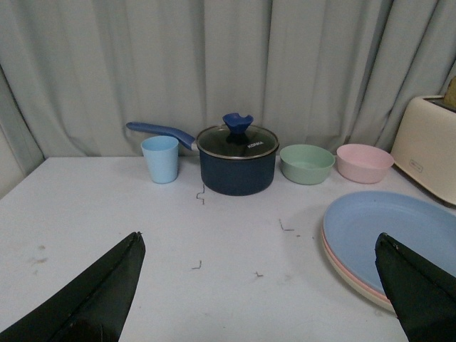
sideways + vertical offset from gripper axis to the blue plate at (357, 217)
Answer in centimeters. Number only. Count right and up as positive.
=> [21.6, -24.0]
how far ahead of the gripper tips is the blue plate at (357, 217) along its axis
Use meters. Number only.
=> 0.311
